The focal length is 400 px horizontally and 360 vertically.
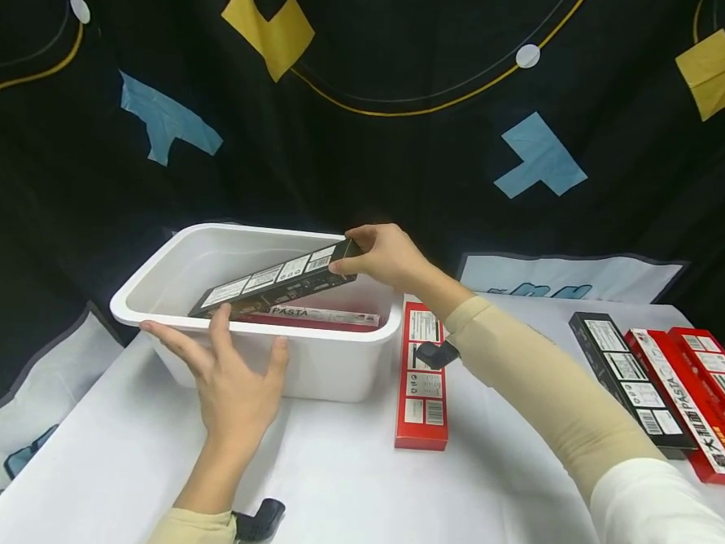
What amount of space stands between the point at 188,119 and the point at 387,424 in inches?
21.94

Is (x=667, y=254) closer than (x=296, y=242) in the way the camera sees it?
No

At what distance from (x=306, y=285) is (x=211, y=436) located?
21.9 centimetres

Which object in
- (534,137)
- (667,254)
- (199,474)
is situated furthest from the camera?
(667,254)

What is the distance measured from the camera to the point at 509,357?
36.9 cm

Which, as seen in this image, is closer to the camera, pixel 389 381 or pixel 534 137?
pixel 534 137

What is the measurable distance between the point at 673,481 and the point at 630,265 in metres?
0.55

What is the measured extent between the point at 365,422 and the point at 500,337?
26.9 cm

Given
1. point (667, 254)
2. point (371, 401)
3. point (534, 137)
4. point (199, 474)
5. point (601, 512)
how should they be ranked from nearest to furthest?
point (601, 512), point (199, 474), point (534, 137), point (371, 401), point (667, 254)

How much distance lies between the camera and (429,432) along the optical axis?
20.01 inches

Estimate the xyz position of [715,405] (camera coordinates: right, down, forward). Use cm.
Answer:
(52.0, 22.0, 54.0)

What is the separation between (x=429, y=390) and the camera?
0.56 metres

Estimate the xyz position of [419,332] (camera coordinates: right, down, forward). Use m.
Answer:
(0.095, 0.111, 0.648)

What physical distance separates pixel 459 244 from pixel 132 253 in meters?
0.51

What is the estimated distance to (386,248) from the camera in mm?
469

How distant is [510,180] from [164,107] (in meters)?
0.51

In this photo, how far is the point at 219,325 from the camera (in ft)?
1.44

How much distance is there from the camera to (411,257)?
1.487 feet

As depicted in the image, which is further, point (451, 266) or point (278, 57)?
point (451, 266)

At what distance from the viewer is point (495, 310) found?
15.50 inches

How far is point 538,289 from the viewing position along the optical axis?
2.526 ft

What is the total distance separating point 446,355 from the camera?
44.2cm

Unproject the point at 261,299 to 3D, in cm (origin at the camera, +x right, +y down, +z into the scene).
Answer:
(-14.1, 4.3, 57.5)
